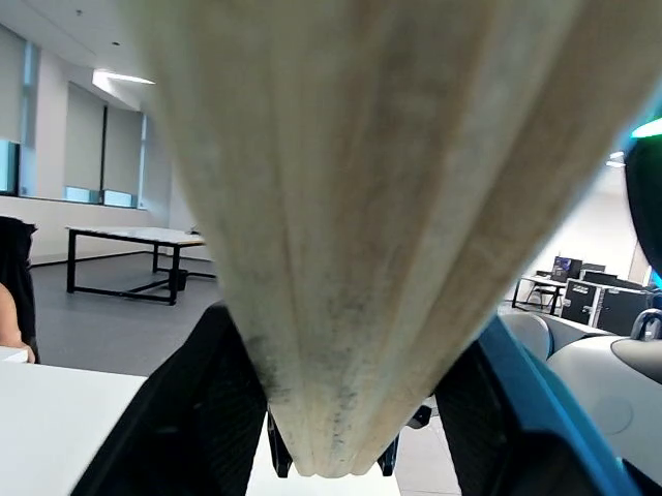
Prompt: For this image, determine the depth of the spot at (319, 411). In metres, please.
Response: 0.075 m

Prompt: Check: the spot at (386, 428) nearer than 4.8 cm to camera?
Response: No

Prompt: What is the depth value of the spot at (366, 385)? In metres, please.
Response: 0.066 m

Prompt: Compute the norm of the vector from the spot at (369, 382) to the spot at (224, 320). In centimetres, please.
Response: 3.3 cm

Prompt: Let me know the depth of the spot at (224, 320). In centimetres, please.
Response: 6.6 cm

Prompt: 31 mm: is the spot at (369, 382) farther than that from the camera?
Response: Yes

